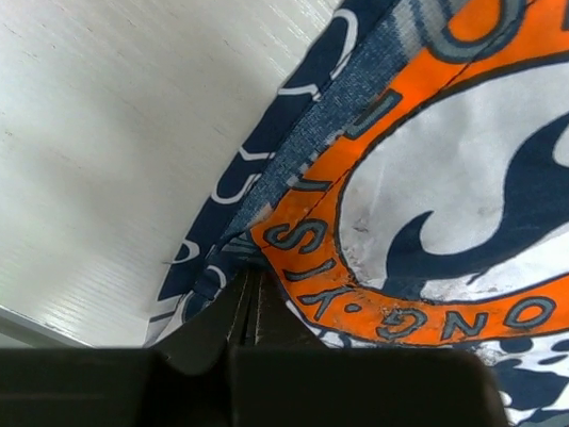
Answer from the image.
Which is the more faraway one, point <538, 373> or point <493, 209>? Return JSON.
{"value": "point <538, 373>"}

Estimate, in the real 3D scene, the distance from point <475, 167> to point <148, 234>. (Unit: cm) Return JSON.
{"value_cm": 10.7}

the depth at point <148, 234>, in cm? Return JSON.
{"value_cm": 14.6}

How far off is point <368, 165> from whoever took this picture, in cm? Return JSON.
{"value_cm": 12.3}

